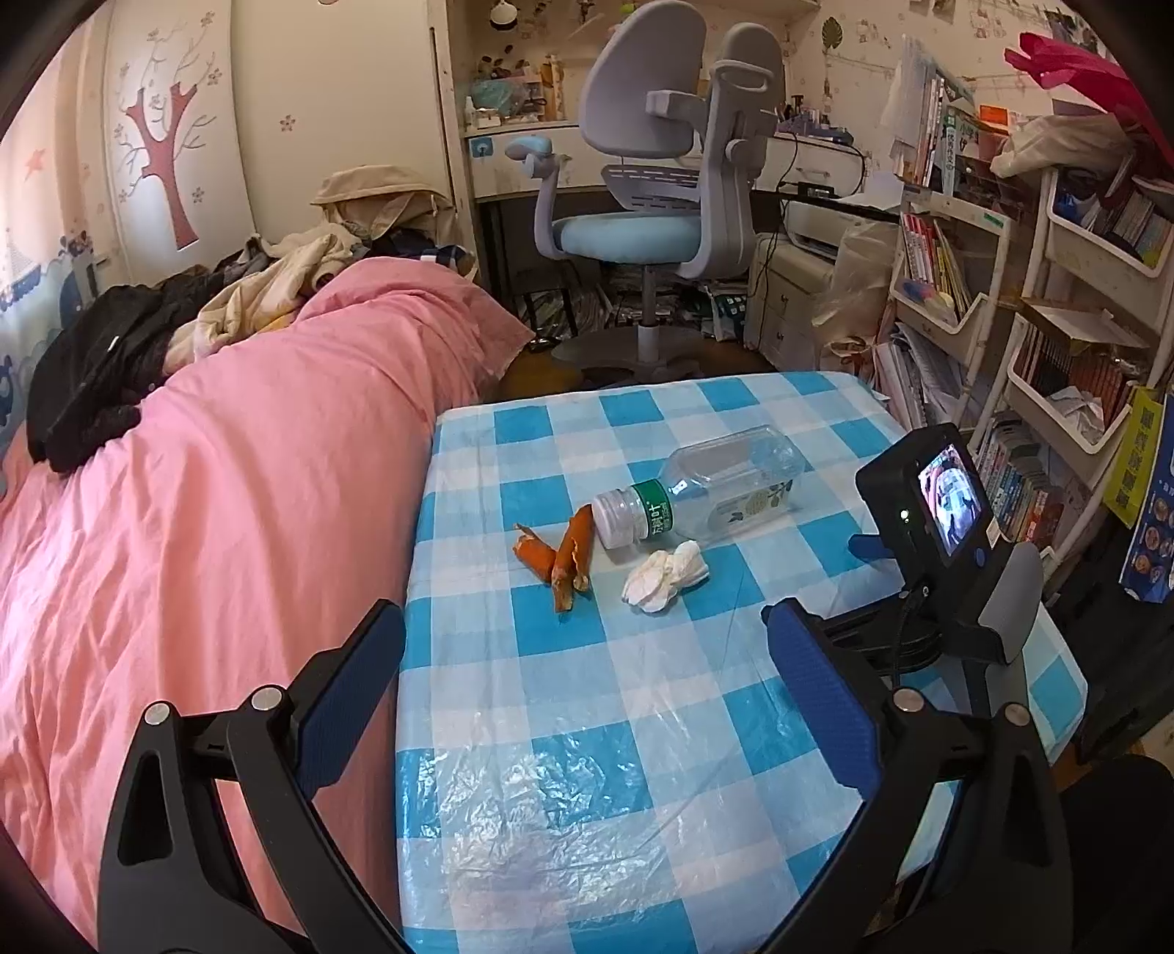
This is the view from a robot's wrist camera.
How wide is the bottle near (x=723, y=485) where the fingers would close on it? [centimeters]
Measured across, the bottle near (x=723, y=485) comes to 6.9 cm.
Can you tell how far the pink cover near (x=221, y=544) is from the camera? [centimeters]
The camera is separated from the pink cover near (x=221, y=544) by 26.1 cm.
Please give distance of the bottle near (x=723, y=485) from the white tissue near (x=650, y=588). [centimeters]
The distance of the bottle near (x=723, y=485) from the white tissue near (x=650, y=588) is about 8.6 cm.
